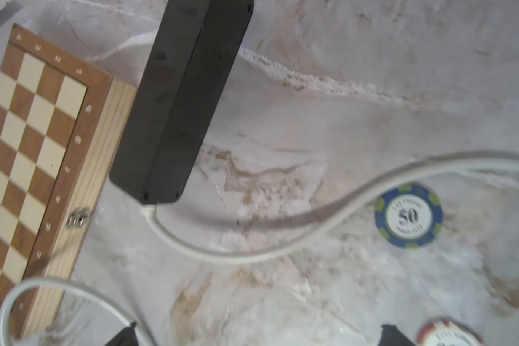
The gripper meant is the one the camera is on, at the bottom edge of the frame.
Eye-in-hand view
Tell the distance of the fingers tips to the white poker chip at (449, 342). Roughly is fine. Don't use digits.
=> one hundred forty-seven millimetres
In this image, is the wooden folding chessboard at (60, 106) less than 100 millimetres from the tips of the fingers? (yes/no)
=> no
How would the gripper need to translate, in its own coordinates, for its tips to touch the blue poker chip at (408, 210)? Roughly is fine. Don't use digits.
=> right: ninety-eight millimetres, up: two millimetres, forward: eighty-seven millimetres
